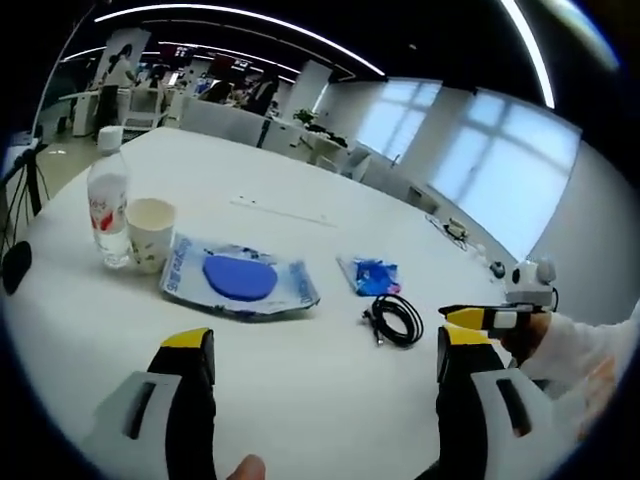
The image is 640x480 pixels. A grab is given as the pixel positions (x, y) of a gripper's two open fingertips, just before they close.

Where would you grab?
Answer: [[400, 330], [417, 348]]

